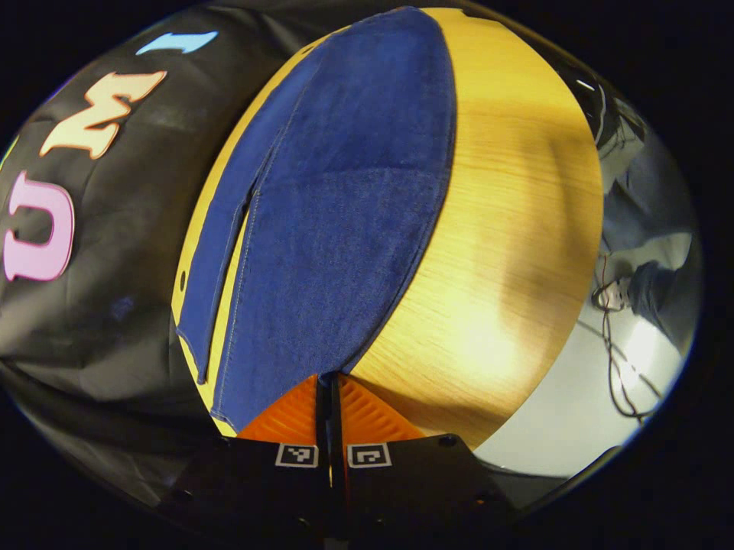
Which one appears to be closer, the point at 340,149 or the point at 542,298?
the point at 542,298

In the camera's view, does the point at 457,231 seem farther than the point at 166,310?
No

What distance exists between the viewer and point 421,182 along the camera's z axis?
122mm

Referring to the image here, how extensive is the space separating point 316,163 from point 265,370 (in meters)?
0.205

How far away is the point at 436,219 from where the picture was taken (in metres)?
0.116

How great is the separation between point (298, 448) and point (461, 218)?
0.126 metres

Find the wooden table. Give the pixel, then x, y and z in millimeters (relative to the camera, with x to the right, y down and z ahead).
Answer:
(518, 229), at (67, -22, 91)

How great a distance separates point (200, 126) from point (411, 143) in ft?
2.142

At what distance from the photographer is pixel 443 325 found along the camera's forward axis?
0.107 m

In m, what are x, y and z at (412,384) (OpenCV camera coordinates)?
(0.024, 0.061, 0.110)

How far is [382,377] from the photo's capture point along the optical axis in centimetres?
12.0

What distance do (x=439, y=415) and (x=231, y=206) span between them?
346mm

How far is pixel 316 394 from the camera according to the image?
0.109 meters

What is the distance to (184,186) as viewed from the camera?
1.546 feet

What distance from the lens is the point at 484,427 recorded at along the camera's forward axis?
81 millimetres

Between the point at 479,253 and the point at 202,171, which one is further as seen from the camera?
the point at 202,171

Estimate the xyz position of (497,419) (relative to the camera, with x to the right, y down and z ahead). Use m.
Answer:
(0.061, 0.071, 0.079)

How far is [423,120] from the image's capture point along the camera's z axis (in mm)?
124
